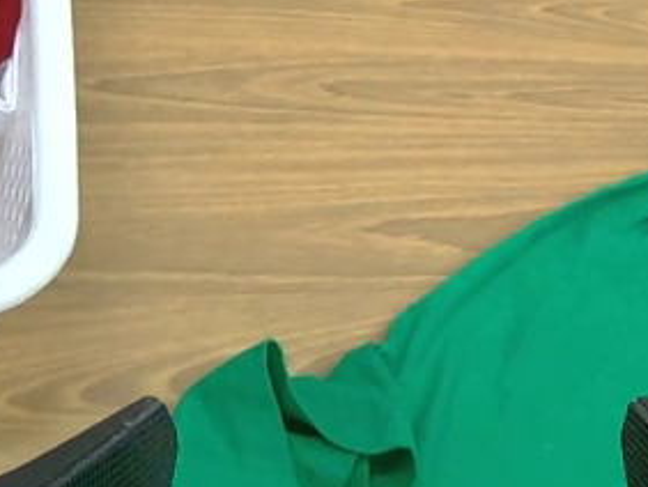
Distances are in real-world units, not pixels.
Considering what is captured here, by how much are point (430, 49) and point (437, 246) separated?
141 mm

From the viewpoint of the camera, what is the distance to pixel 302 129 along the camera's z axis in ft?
1.599

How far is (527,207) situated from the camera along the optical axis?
0.491m

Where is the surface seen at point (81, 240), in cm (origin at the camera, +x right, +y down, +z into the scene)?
(-10.9, -0.1, 42.6)

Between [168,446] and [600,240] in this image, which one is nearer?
[168,446]

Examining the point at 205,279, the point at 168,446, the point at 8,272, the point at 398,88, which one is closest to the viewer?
the point at 168,446

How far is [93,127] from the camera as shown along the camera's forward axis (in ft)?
1.514

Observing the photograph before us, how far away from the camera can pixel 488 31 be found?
0.562 metres

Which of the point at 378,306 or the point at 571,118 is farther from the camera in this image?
the point at 571,118

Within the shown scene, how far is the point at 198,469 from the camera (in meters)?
0.356

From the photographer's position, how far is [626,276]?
0.475 meters

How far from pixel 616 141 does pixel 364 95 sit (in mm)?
157

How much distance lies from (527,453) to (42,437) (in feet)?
0.692

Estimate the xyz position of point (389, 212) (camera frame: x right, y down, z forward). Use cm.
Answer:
(3.5, -1.6, 47.0)

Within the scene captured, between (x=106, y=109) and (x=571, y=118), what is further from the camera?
(x=571, y=118)

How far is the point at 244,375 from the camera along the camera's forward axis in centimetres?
37.2

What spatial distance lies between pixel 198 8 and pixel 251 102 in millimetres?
70

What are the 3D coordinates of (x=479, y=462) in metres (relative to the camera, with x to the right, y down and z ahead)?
(0.071, 0.100, 0.400)

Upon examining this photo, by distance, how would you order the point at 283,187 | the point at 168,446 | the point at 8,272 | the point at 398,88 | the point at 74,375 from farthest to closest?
the point at 398,88, the point at 283,187, the point at 74,375, the point at 8,272, the point at 168,446

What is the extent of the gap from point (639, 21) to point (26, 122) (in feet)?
1.393

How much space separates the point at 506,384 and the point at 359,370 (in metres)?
0.074

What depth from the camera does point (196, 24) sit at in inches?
20.21

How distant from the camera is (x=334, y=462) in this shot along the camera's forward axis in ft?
1.184
